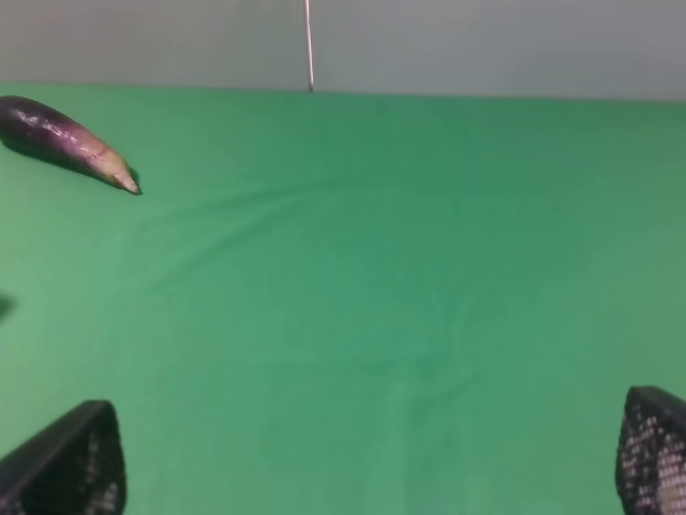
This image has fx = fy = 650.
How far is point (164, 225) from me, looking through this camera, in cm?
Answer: 53.5 cm from the camera.
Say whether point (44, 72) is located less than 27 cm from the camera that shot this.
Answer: No.
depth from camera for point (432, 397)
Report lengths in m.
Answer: Roughly 0.422 m.
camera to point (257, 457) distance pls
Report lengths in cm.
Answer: Point (257, 457) sits about 39.2 cm away.
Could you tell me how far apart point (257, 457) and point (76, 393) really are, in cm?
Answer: approx 12.9 cm
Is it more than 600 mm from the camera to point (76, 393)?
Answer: No.
